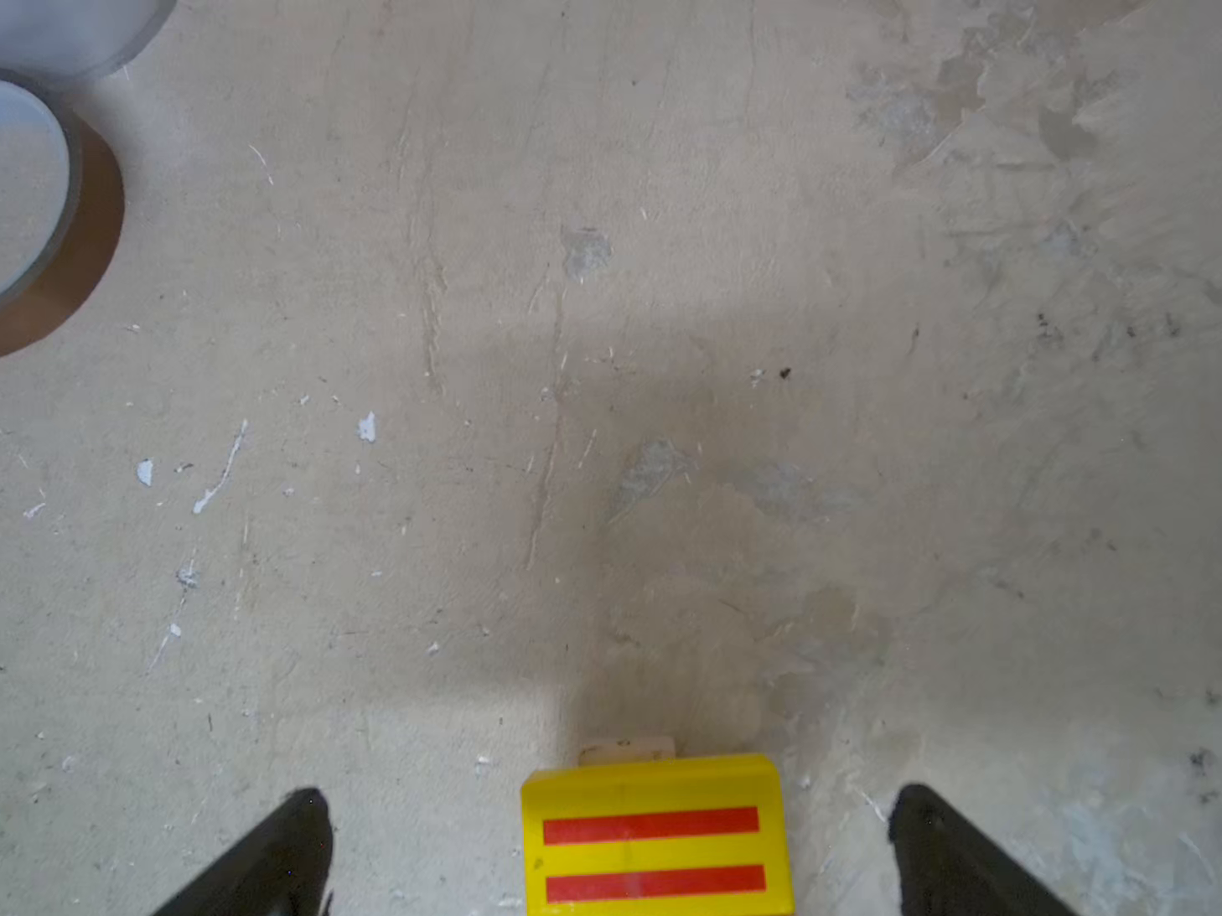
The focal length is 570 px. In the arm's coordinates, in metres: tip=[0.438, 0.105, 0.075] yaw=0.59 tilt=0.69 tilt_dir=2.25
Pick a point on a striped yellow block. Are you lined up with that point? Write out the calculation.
Striped yellow block: pixel (656, 843)
Going straight down, the gripper lands at: (613, 774)
Gap right in the image ≈ 0.010 m
Gap up in the image ≈ -0.013 m
Image right, in the arm's axes = (cos(yaw), sin(yaw)) = (cos(0.59), sin(0.59)) = (0.831, 0.556)
Image up, in the arm's axes = (-sin(yaw), cos(yaw)) = (-0.556, 0.831)
Move = gap right × image right + gap up × image up = 0.010 × (0.831, 0.556) + (-0.013) × (-0.556, 0.831) = (0.016, -0.005) m
Goal = tip + move = (0.438, 0.105) + (0.016, -0.005) = (0.454, 0.100) m
Length of the move = √(0.016² + (-0.005)²) = 0.017 m
Lined up (within 0.02 m)? 0.017 < 0.02, so yes
